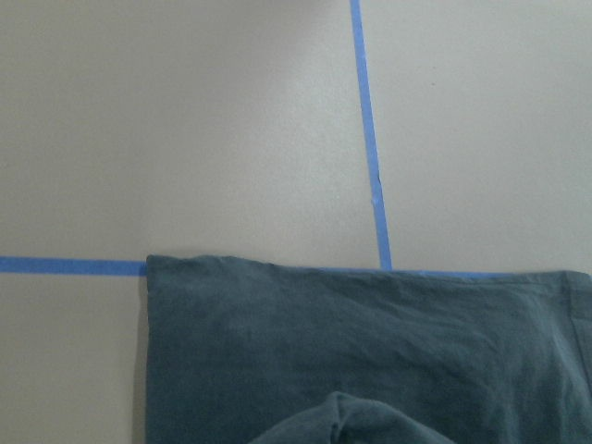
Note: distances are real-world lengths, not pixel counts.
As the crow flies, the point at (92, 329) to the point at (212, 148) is 14.9 cm.
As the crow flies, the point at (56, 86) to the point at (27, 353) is 18.3 cm.
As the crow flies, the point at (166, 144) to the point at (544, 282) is 32.9 cm.
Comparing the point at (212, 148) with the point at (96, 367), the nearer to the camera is the point at (96, 367).
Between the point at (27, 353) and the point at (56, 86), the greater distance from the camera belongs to the point at (56, 86).
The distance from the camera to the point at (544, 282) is 36.6 cm.
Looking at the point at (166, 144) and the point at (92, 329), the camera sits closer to the point at (92, 329).
